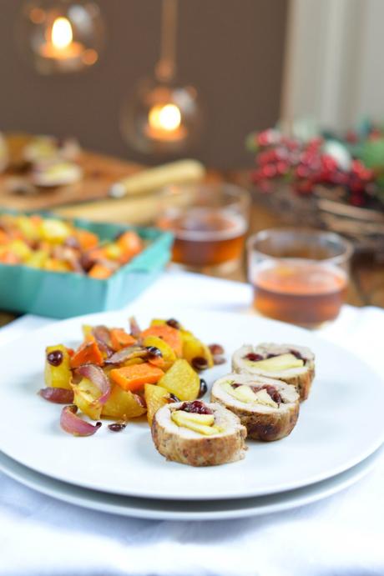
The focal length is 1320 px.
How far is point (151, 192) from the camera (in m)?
1.449
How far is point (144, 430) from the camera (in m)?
0.853
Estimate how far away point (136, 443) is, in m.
0.832
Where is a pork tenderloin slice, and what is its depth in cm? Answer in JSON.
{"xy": [198, 442], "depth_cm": 79.3}
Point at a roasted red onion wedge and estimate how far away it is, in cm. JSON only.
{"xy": [76, 423], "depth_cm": 83.7}
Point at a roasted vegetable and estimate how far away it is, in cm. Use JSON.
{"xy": [136, 376], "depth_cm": 87.8}
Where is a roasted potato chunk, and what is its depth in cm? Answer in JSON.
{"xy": [58, 367], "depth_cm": 89.4}
